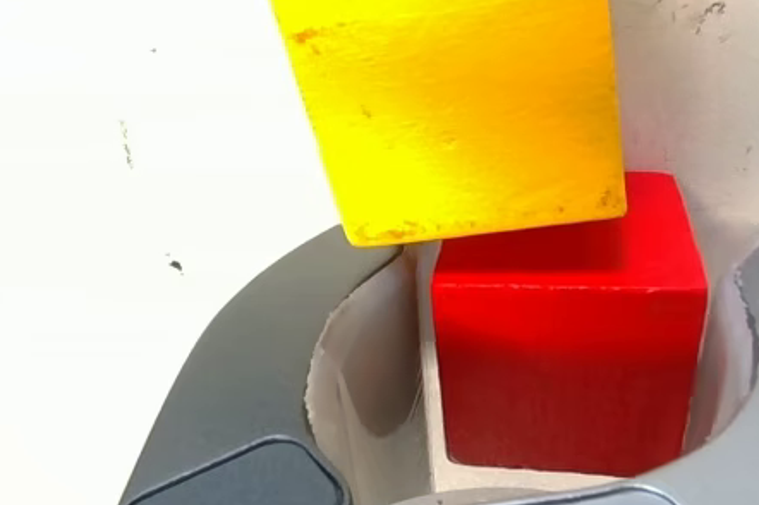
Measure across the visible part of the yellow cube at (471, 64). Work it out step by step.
Real span ≈ 4.0 cm
Edges: (300, 85), (612, 47)
Apparent span = √((612 − 300)² + (85 − 47)²) = 314 px
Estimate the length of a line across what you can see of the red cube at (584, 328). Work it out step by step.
Real span ≈ 4.0 cm
Edges: (436, 344), (704, 316)
Apparent span = √((704 − 436)² + (344 − 316)²) = 269 px
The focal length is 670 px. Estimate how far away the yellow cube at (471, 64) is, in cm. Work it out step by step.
Distance = focal length × real span ÷ apparent span = 670 × 4.0 ÷ 314 = 8.5 cm
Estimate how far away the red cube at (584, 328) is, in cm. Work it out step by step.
Distance = focal length × real span ÷ apparent span = 670 × 4.0 ÷ 269 = 10.0 cm
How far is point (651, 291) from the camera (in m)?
0.095
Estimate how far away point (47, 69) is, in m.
0.140
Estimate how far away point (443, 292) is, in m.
0.103
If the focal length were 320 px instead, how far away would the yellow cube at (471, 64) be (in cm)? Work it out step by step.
Distance = focal length × real span ÷ apparent span = 320 × 4.0 ÷ 314 = 4.1 cm
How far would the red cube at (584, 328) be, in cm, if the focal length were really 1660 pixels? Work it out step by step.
Distance = focal length × real span ÷ apparent span = 1660 × 4.0 ÷ 269 = 24.7 cm
